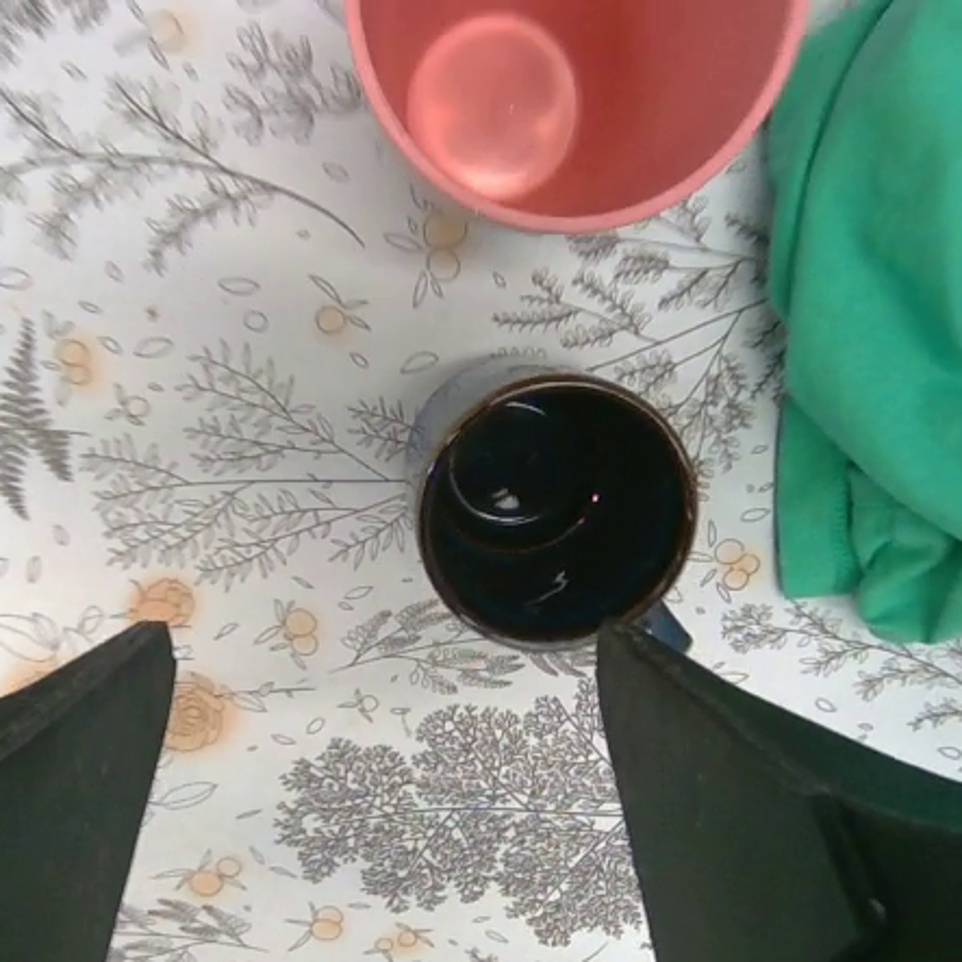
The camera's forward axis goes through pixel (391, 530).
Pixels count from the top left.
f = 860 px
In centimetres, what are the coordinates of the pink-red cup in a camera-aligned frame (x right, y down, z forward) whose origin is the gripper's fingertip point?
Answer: [4.8, -13.7, 9.0]
